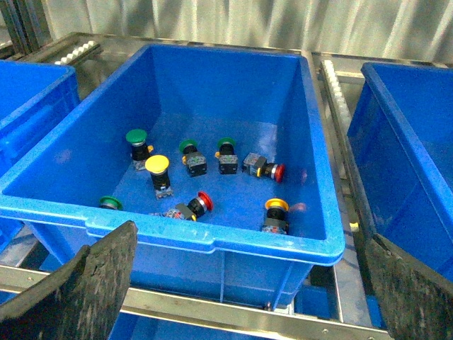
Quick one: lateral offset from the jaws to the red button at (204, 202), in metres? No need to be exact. left by 0.04 metres
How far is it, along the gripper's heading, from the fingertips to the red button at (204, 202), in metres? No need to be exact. approximately 0.30 metres
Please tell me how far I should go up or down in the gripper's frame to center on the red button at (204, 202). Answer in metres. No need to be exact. down by 0.21 metres
